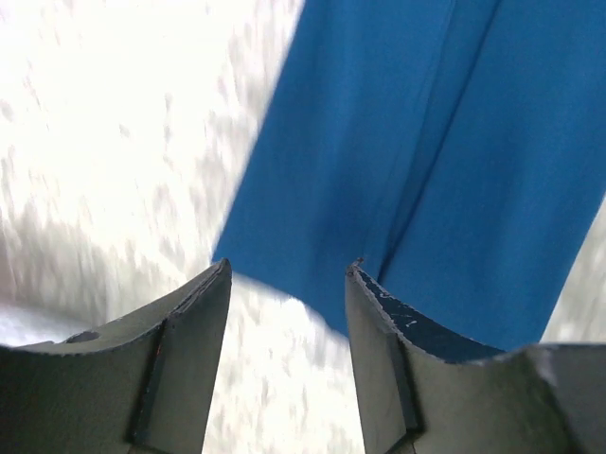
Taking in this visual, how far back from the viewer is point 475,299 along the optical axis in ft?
0.78

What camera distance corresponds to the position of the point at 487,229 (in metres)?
0.23

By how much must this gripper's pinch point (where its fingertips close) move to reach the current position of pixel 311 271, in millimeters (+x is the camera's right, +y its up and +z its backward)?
(13, -12, -107)

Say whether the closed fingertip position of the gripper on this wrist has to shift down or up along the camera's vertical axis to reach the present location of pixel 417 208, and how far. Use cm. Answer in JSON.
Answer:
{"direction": "up", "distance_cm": 3.1}

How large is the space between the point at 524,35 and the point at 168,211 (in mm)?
261

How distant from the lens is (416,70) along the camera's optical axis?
9.07 inches

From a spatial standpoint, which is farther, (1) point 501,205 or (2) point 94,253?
(2) point 94,253

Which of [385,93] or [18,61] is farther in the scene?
[18,61]

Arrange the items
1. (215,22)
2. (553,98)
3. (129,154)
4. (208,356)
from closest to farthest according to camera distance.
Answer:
(208,356) → (553,98) → (215,22) → (129,154)

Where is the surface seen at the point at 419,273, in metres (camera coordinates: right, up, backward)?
(0.077, -0.029, -0.240)

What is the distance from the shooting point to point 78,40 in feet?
0.93

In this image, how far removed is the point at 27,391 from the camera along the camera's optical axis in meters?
0.05

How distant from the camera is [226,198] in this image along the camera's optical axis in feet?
0.89

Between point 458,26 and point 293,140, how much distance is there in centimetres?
12.3

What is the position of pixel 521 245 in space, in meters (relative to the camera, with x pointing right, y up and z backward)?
(0.136, -0.010, -0.228)

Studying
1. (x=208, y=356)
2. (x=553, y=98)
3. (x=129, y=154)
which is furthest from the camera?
(x=129, y=154)

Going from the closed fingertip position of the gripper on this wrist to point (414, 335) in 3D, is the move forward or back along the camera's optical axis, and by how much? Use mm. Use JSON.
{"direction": "back", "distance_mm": 69}

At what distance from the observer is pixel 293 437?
0.905 ft

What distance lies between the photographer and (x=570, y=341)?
232 millimetres

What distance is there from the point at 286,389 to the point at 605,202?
0.24 meters

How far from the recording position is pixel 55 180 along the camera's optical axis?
29.8 cm

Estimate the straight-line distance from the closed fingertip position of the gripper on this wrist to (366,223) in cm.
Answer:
10.9

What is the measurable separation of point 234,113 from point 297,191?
0.239 ft

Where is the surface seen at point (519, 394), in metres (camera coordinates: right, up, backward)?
(0.022, -0.017, -0.037)

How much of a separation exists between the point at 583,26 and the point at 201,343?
0.26 meters

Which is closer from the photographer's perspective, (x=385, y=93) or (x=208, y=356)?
(x=208, y=356)

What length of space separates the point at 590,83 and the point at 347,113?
141 mm
